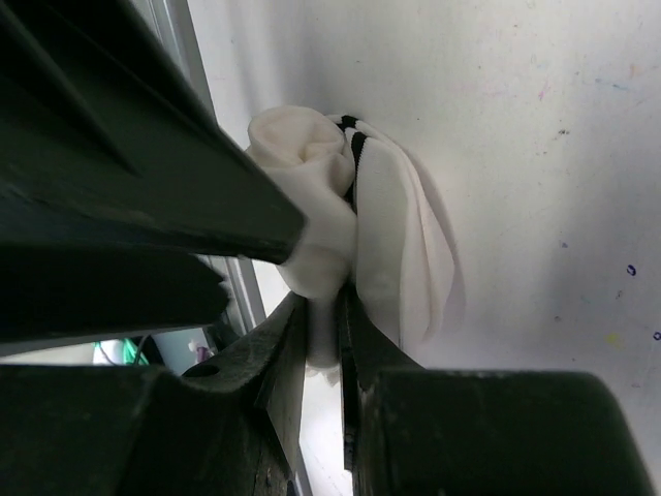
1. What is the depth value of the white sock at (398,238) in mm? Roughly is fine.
116
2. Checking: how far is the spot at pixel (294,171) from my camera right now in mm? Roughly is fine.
109
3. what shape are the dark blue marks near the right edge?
Small rings or loops
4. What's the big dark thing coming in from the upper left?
It's part of the gripper, a black finger or jaw.
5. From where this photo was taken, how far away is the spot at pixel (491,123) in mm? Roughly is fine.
91
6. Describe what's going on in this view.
Dark gripper fingers are closed around a bunched white cloth item with black stripes, possibly a sock. Behind it is a white surface with small ink and paint marks and a grey metallic edge on the left. A bit of cluttered background shows at the lower left.
